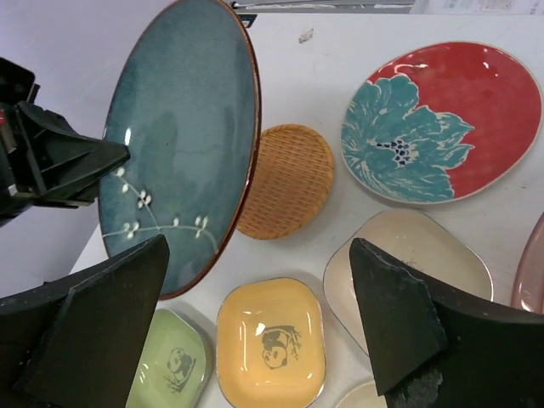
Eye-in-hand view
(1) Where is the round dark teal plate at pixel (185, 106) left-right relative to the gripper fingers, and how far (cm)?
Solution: Left by 5.6 cm
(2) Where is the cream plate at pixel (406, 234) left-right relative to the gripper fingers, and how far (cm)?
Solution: Right by 15.7 cm
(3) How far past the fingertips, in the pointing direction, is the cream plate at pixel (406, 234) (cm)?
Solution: 13.5 cm
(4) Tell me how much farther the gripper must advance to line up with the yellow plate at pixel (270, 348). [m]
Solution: 0.044 m
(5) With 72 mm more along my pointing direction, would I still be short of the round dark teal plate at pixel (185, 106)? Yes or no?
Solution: Yes
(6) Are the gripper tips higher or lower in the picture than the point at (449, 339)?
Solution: Higher
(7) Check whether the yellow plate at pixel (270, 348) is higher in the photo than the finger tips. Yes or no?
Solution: No
